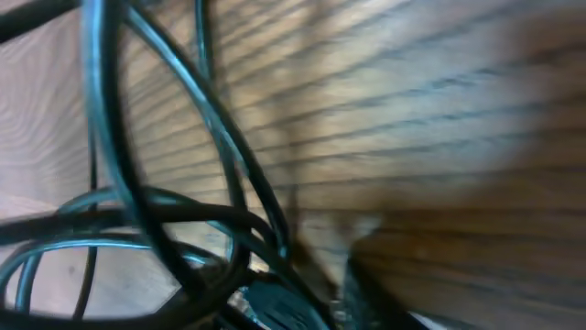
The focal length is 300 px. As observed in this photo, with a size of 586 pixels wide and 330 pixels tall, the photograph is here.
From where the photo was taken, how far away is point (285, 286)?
101 millimetres

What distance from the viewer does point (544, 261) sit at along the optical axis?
6.5cm

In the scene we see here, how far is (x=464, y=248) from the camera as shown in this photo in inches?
2.91

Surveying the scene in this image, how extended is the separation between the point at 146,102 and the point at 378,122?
11.1 cm

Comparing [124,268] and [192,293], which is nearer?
[192,293]

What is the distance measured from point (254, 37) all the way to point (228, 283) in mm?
74

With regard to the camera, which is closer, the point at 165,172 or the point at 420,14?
the point at 420,14

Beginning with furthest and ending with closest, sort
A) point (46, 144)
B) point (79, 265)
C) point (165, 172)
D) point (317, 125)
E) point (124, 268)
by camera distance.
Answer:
point (79, 265) → point (46, 144) → point (124, 268) → point (165, 172) → point (317, 125)

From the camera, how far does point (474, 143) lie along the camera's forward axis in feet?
0.219

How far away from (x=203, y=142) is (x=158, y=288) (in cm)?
12.1

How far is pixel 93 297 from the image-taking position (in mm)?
285

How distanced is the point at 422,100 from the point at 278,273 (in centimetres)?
6.9

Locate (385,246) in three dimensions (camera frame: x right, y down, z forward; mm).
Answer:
(28, 24, 87)

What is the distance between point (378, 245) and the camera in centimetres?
8.8

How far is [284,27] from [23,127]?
0.300m

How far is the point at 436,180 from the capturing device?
7.4 cm

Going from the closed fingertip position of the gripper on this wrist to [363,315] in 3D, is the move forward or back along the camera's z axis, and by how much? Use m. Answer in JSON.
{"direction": "back", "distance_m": 0.024}

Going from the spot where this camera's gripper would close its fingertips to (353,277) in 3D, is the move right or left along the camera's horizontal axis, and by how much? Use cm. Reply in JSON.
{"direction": "right", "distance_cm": 1.7}

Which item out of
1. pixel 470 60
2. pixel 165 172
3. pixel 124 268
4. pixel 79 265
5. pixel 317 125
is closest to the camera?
pixel 470 60

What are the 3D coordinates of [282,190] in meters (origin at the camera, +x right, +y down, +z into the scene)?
(-0.003, 0.009, 0.104)

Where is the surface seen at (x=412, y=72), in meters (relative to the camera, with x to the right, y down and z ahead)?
(0.029, -0.022, 0.070)

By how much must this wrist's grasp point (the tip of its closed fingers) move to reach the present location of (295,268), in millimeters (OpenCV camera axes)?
(2, 4, 17)

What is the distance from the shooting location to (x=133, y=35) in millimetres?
131

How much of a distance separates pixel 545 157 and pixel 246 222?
0.256 feet

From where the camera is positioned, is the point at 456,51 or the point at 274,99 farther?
the point at 274,99

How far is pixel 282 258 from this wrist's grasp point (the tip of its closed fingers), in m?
0.009

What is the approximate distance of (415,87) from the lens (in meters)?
0.071
